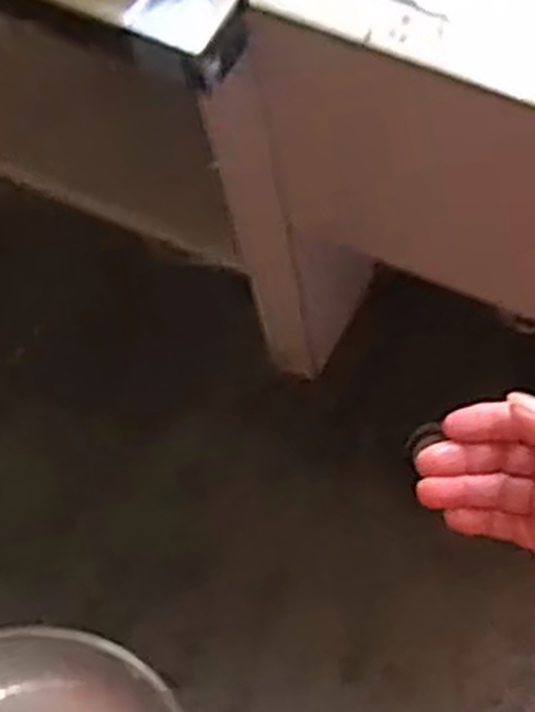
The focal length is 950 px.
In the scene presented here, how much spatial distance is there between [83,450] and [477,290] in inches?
29.71

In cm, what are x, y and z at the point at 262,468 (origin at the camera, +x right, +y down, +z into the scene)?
(-0.5, 18.4, 152.2)

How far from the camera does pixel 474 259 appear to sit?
1053 millimetres

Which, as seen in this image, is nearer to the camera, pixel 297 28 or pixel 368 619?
pixel 297 28

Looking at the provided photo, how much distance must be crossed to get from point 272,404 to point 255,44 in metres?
0.747

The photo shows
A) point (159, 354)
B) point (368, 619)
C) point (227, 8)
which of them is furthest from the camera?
point (159, 354)

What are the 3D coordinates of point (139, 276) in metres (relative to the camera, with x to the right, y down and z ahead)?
(-0.205, -0.123, 1.663)

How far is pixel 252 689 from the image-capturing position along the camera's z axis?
4.427ft

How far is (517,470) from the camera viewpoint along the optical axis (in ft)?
1.418

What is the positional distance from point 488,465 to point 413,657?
0.980m

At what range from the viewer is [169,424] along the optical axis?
1.570 m

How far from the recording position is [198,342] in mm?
1609

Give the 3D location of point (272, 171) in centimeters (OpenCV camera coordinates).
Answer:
(1.0, -19.0, 105.6)

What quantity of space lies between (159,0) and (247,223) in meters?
0.340

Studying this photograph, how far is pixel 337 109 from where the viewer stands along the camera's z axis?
37.20 inches

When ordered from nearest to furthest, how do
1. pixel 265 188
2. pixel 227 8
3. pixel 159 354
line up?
pixel 227 8 < pixel 265 188 < pixel 159 354

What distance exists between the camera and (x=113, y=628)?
139.5 cm

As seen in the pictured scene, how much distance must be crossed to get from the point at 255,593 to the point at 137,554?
188 mm

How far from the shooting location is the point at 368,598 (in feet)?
4.549

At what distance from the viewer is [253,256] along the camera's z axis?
1.242 m

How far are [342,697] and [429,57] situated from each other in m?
0.893

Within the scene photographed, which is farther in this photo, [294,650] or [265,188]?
[294,650]
